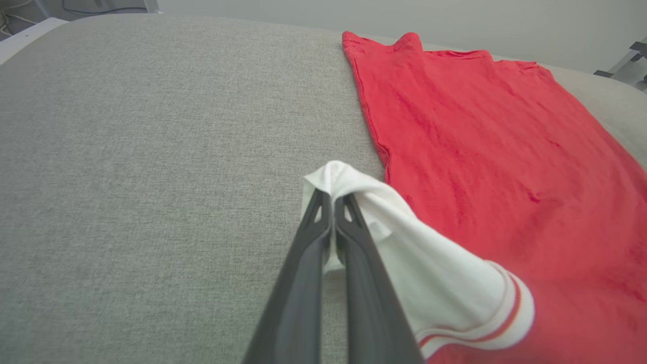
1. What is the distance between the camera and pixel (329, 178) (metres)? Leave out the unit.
0.098
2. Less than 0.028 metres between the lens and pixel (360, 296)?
no
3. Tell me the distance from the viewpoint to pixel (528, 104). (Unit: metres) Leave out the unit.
0.290
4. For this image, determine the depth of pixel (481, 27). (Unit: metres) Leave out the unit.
0.550
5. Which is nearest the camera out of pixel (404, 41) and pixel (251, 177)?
pixel (251, 177)
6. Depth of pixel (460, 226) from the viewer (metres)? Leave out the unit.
0.182
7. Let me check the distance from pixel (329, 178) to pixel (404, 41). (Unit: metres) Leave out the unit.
0.296
